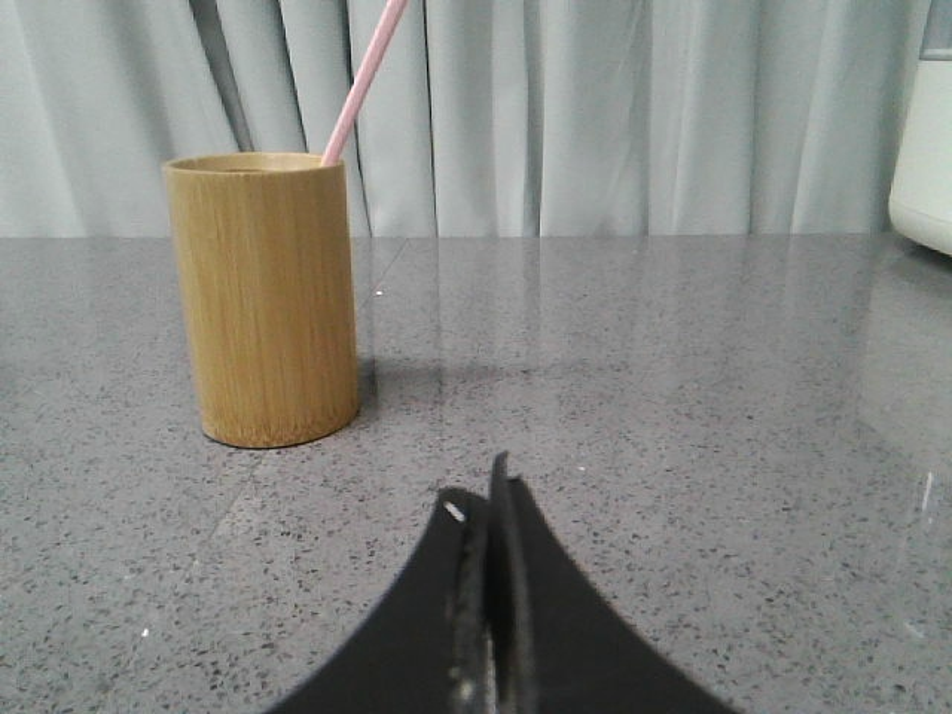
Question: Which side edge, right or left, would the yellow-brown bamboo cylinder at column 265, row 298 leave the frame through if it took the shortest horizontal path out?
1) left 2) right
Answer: 1)

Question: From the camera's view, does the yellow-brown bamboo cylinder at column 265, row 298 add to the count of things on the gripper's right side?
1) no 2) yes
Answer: 1)

